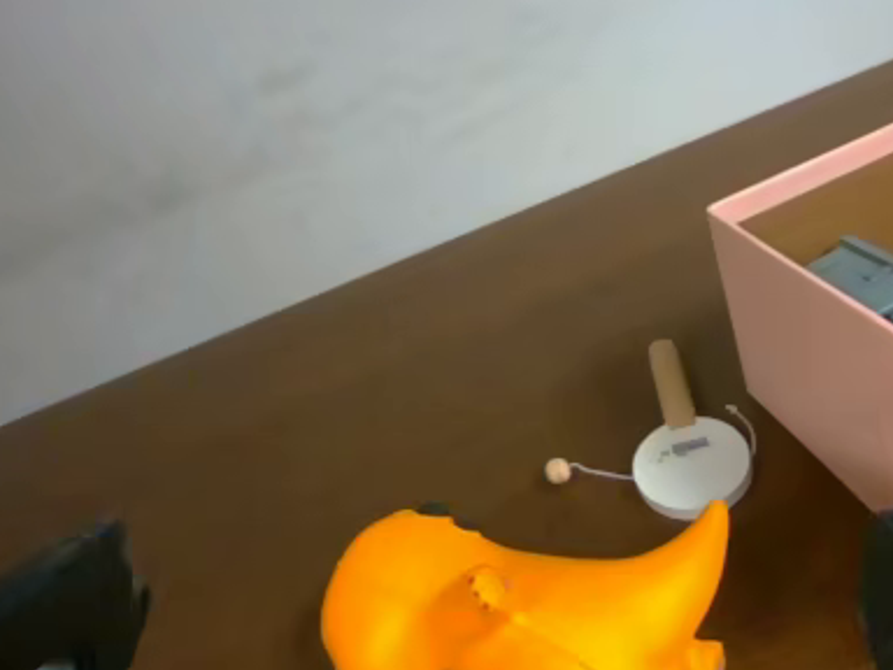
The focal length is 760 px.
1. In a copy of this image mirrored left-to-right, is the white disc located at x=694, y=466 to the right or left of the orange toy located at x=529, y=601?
left
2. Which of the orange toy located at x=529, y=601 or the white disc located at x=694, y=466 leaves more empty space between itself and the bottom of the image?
the white disc
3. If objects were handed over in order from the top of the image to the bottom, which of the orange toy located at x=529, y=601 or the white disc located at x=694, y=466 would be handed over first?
the white disc
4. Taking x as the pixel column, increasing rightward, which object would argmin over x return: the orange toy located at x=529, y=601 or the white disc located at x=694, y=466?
the orange toy
